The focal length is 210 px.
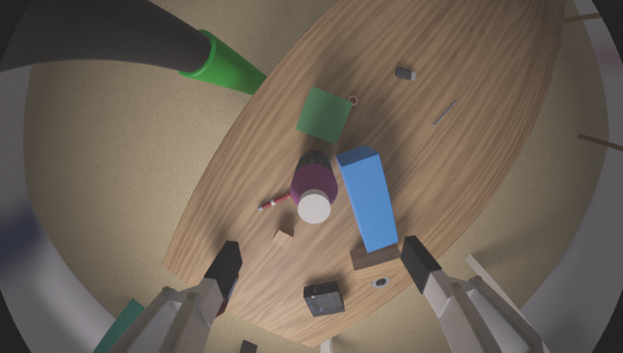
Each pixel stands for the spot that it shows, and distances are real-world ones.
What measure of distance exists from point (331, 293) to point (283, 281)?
110 mm

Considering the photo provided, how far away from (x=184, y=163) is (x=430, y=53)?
1.19 meters

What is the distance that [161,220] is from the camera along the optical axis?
112.7cm

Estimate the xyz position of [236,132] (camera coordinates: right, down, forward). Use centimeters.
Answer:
(-12.6, -7.4, 32.7)

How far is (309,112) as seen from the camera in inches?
10.49

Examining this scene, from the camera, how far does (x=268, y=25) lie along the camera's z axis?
808 millimetres

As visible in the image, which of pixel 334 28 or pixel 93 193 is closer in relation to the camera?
pixel 334 28

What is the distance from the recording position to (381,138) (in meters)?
0.33

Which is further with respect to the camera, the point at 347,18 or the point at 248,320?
the point at 248,320

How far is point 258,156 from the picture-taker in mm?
339

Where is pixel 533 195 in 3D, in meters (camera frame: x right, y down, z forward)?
(1.989, 0.168, 1.060)

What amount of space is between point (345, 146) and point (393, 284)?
1.164ft

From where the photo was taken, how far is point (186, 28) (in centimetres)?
18.8

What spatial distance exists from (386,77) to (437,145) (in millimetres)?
155

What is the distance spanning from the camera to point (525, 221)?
1.14 metres

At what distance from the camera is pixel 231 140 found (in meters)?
0.33

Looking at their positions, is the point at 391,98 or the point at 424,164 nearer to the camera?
the point at 391,98
